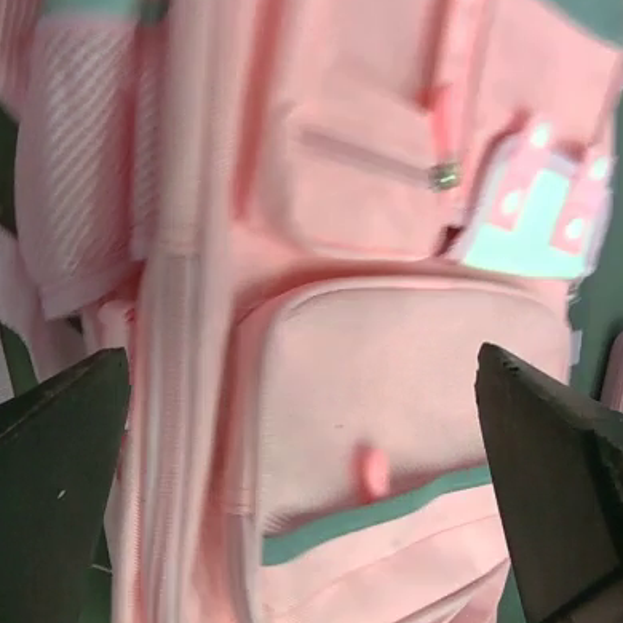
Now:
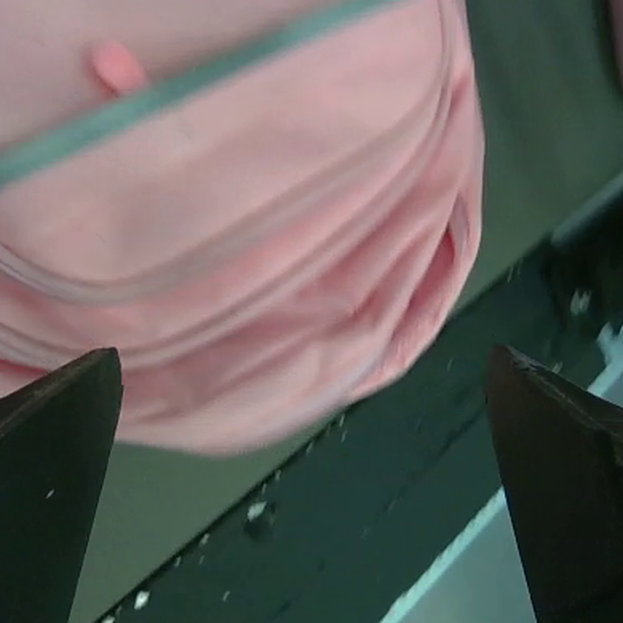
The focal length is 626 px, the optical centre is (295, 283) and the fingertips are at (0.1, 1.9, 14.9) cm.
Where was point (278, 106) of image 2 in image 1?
[440, 533]
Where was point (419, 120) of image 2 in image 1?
[498, 567]
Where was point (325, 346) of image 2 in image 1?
out of view
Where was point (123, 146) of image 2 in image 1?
[360, 539]
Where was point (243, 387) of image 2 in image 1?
out of view
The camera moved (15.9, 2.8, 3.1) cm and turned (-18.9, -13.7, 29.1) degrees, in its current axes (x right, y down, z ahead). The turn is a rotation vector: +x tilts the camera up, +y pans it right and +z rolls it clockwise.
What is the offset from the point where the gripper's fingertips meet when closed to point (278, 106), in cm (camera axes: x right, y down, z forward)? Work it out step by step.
Match in image 1: (440, 533)
Lens distortion: small
Corrected for the turn = (440, 533) rotated by (18.9, 13.7, -29.1) degrees = (653, 192)
Shift in x = 653 - 278 = 375 px
Pixels from centre = 653 - 295 = 358 px
Depth = (focal length · move right - pixels from centre · move ahead) / shift = (626 · 15.9 - 358 · 3.1) / 375 = (9953.4 - 1109.8) / 375 = 8843.6 / 375 = 23.6 cm
Right of the camera = (x - centre x) · depth / focal length = (278 - 295) · 23.6 / 626 = -0.6 cm
Down from the camera = (y - centre y) · depth / focal length = (106 - 283) · 23.6 / 626 = -6.7 cm
Offset = (right, down, depth) - fingertips = (-0.6, -6.7, 23.6) - (0.1, 1.9, 14.9) = (-0.7, -8.6, 8.7) cm
Would the fingertips close on that exact spot? no
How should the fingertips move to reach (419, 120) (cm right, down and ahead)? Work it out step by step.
Match in image 1: (498, 567)
Lens distortion: small
Corrected for the turn = (498, 567) rotated by (18.9, 13.7, -29.1) degrees = (730, 194)
Shift in x = 730 - 419 = 311 px
Pixels from centre = 730 - 295 = 435 px
Depth = (focal length · move right - pixels from centre · move ahead) / shift = (626 · 15.9 - 435 · 3.1) / 311 = (9953.4 - 1348.5) / 311 = 8604.9 / 311 = 27.7 cm
Right of the camera = (x - centre x) · depth / focal length = (419 - 295) · 27.7 / 626 = 5.5 cm
Down from the camera = (y - centre y) · depth / focal length = (120 - 283) · 27.7 / 626 = -7.2 cm
Offset = (right, down, depth) - fingertips = (5.5, -7.2, 27.7) - (0.1, 1.9, 14.9) = (5.4, -9.1, 12.8) cm
Would the fingertips close on that exact spot? no
